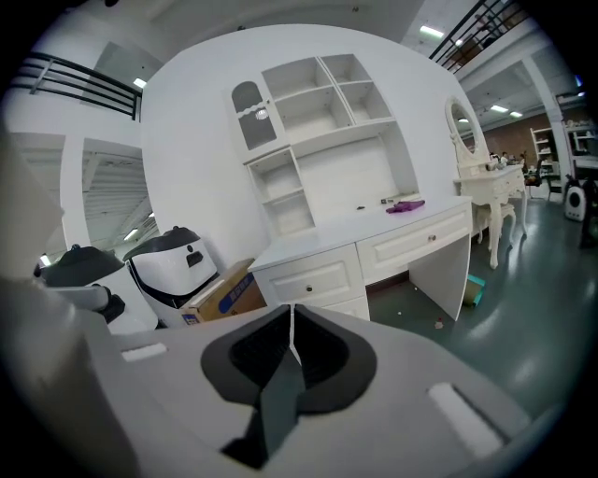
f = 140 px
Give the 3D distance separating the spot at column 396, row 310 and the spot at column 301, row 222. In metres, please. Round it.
The distance is about 0.98m.

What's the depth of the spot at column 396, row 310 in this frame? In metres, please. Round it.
The depth is 0.85m.

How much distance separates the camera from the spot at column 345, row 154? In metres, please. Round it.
Depth: 0.90m.

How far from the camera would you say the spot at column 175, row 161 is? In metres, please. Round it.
I'd estimate 1.00m.

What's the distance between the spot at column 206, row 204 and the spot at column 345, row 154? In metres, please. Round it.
Close to 1.17m.

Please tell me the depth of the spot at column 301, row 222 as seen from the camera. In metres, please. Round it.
The depth is 1.04m.

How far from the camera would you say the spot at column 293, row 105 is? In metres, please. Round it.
Depth: 0.73m.

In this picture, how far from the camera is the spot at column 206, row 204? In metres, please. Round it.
Estimated at 1.06m.

